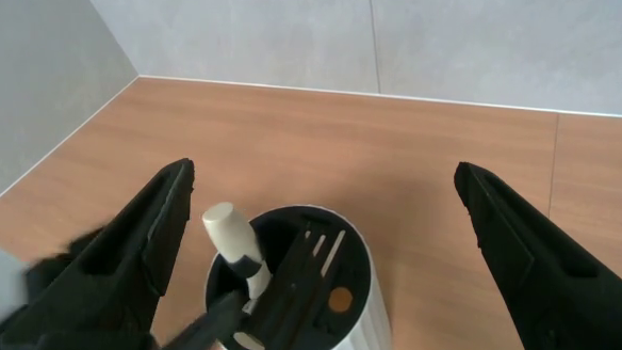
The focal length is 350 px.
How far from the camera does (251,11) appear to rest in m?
0.702

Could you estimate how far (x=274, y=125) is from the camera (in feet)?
2.586

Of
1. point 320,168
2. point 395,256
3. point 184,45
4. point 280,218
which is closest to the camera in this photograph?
point 280,218

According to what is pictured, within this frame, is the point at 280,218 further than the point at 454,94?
No

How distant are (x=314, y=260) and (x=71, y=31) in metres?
0.948

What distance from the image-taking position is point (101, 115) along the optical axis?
0.973m

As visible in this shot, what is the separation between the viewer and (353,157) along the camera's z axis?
2.171 ft

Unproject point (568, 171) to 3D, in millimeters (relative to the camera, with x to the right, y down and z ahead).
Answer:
(391, -6, 536)

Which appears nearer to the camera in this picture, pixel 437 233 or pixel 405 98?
pixel 437 233

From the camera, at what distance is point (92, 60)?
36.40 inches

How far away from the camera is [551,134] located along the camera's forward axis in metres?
0.573

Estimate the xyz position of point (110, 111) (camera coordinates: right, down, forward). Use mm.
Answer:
(-582, -184, 988)

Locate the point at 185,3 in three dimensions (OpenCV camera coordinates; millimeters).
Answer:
(-277, -378, 761)

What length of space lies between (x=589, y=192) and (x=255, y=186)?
0.533 m

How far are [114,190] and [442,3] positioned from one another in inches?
29.34

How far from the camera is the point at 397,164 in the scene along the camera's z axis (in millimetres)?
623

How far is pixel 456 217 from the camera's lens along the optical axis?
524 mm

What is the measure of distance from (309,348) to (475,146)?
46.6 centimetres

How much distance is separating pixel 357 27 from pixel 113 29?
71.3cm

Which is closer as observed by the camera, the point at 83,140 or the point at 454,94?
the point at 454,94

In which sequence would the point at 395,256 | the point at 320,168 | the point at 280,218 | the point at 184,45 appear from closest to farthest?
the point at 280,218, the point at 395,256, the point at 320,168, the point at 184,45

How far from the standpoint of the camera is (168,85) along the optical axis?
3.347ft

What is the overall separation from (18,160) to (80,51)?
31.7 cm
